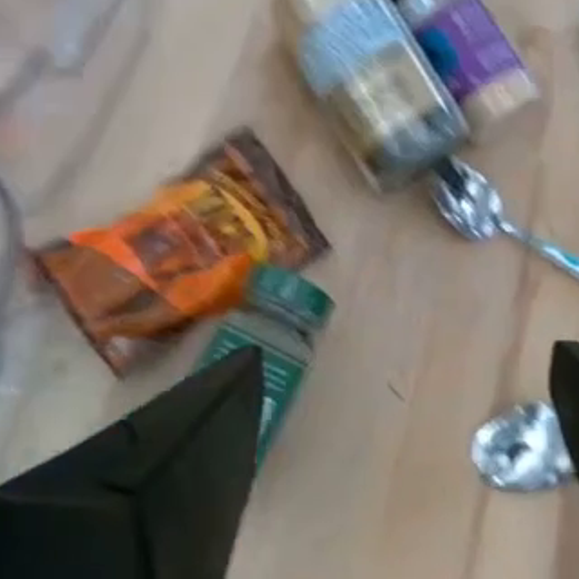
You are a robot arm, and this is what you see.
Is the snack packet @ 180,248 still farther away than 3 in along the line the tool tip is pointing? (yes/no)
yes

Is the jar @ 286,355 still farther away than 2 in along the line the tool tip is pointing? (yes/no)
yes

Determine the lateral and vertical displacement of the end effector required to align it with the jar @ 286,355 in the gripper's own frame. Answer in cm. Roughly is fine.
left: 4 cm and down: 7 cm

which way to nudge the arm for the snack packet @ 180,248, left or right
left

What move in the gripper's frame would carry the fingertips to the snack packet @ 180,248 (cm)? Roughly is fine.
left: 9 cm, down: 3 cm and forward: 15 cm

